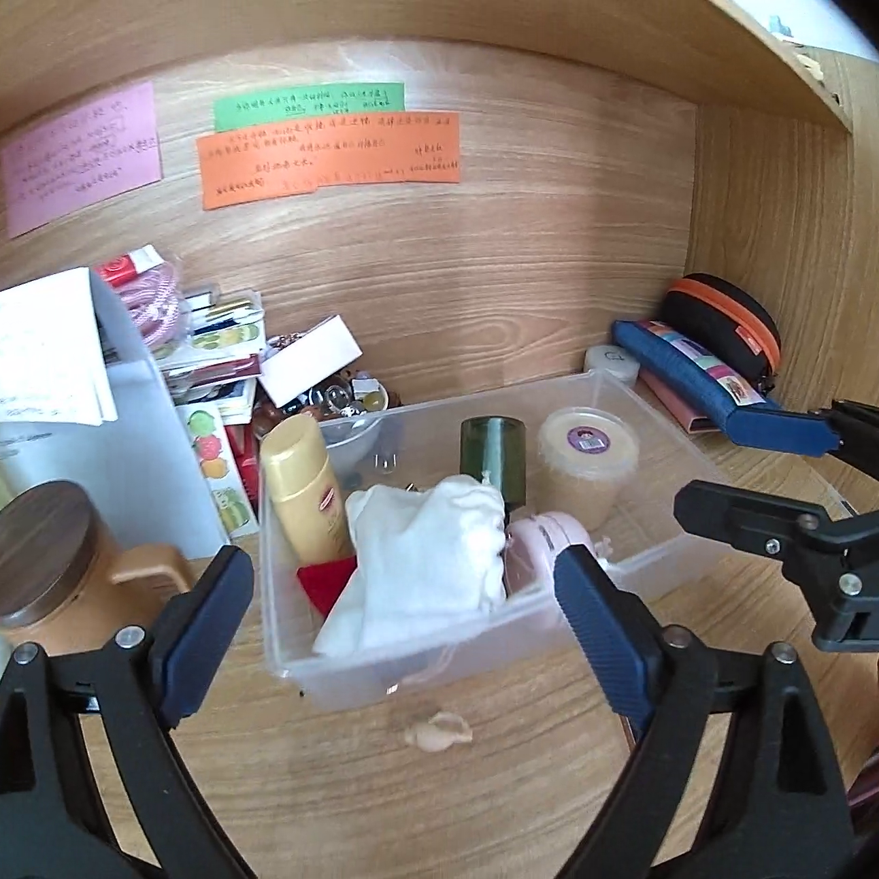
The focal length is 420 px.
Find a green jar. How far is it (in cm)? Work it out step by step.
Pixel: (492, 454)
Opposite edges: (459, 469), (526, 469)
Size in pixels = 526 - 459 = 67 px
Physical size ≈ 4.1 cm
Depth = focal length * physical size / size in pixels = 420 * 4.1 / 67 = 25.7 cm
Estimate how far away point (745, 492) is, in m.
0.097
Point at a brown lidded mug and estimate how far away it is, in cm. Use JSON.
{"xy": [58, 576], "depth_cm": 11.8}
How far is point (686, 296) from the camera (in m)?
0.365
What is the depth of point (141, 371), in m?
0.187
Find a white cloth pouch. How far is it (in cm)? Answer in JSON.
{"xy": [433, 556], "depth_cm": 16.6}
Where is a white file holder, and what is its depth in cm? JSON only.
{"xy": [133, 420], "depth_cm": 20.5}
